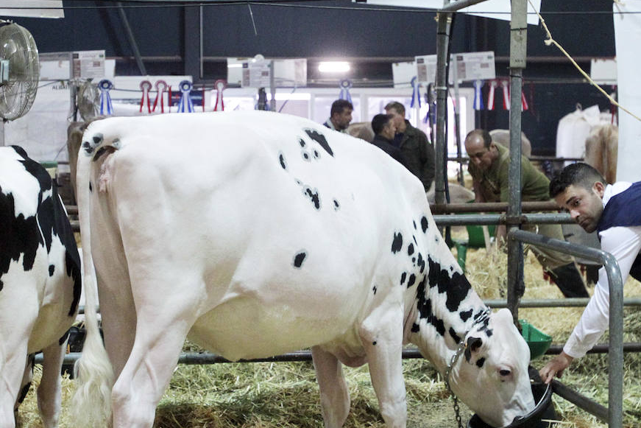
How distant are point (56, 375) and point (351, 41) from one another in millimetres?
15983

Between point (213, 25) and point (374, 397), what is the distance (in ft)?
49.9

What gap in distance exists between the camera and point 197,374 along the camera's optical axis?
5.22 meters

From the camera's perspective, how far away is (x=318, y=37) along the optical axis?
19185 millimetres

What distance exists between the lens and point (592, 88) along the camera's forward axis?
1934 cm

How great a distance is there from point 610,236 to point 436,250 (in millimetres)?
803

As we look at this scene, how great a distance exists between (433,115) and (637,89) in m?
5.63

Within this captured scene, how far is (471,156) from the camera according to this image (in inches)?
331

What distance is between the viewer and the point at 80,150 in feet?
11.0

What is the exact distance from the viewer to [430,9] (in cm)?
600

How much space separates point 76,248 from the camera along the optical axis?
376cm

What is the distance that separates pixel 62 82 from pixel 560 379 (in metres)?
9.04

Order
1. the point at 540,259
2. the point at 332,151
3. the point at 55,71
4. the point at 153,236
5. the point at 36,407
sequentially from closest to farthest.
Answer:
the point at 153,236 < the point at 332,151 < the point at 36,407 < the point at 540,259 < the point at 55,71

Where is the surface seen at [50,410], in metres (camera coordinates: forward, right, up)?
(3.95, -1.19, -0.87)

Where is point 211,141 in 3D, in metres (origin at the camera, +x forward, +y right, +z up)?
(3.40, -0.41, 0.28)

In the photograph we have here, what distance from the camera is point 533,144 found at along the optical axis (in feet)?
65.3

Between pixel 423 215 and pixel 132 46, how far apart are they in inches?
619

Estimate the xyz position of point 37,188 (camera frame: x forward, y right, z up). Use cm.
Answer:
(346, -109, 10)

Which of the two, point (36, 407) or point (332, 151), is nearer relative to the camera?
point (332, 151)

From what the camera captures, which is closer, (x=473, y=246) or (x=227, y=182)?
(x=227, y=182)

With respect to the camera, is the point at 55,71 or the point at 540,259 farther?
the point at 55,71

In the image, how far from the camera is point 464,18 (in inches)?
761

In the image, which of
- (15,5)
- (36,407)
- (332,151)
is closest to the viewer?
(332,151)
